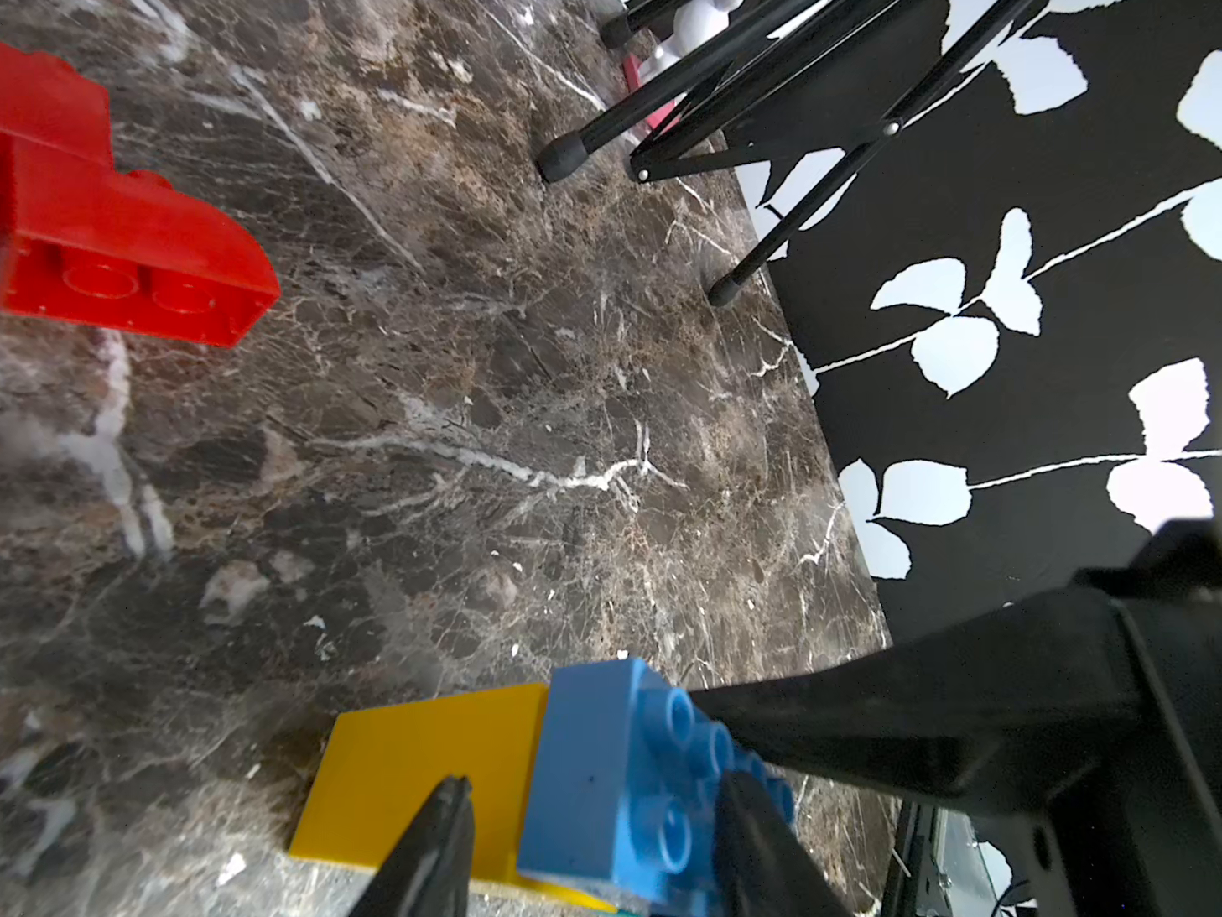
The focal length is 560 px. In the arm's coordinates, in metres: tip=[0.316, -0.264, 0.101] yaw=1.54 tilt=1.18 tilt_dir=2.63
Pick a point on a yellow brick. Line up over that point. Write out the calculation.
Yellow brick: pixel (403, 773)
Where the gripper would land: (584, 797)
Error right in the picture ≈ -0.006 m
Error up in the picture ≈ 0.005 m
Picture right, in the arm's axes = (cos(yaw), sin(yaw)) = (cos(1.54), sin(1.54)) = (0.031, 1.000)
Picture up, in the arm's axes = (-sin(yaw), cos(yaw)) = (-1.000, 0.031)
Move = error right * picture right + error up * picture up = -0.006 * (0.031, 1.000) + 0.005 * (-1.000, 0.031) = (-0.005, -0.006) m
Goal = tip + move = (0.316, -0.264) + (-0.005, -0.006) = (0.311, -0.270) m
Length of the move = sqrt((-0.005)^2 + (-0.006)^2) = 0.008 m
Lined up before the move (within 0.02 m)? 0.008 < 0.02, so yes
